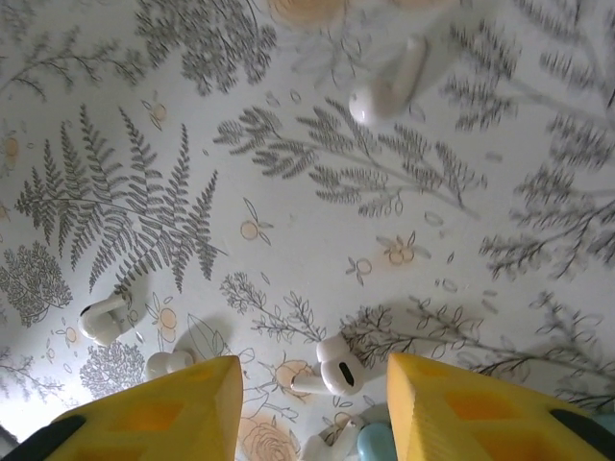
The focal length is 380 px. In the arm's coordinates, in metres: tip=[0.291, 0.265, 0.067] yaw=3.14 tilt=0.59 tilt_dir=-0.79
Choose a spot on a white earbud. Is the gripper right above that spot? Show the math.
White earbud: at (336, 370)
Where the gripper would land: (373, 319)
Offset right in the image ≈ -0.011 m
Offset up in the image ≈ -0.017 m
Image right, in the arm's axes = (cos(yaw), sin(yaw)) = (cos(3.14), sin(3.14)) = (-1.000, 0.002)
Image up, in the arm's axes = (-sin(yaw), cos(yaw)) = (-0.002, -1.000)
Move = offset right × image right + offset up × image up = -0.011 × (-1.000, 0.002) + (-0.017) × (-0.002, -1.000) = (0.011, 0.017) m
New position = tip + move = (0.291, 0.265) + (0.011, 0.017) = (0.302, 0.282) m
Length of the move = √(0.011² + 0.017²) = 0.02025 m
Lined up (within 0.02 m)? 0.02025 ≥ 0.02, so no
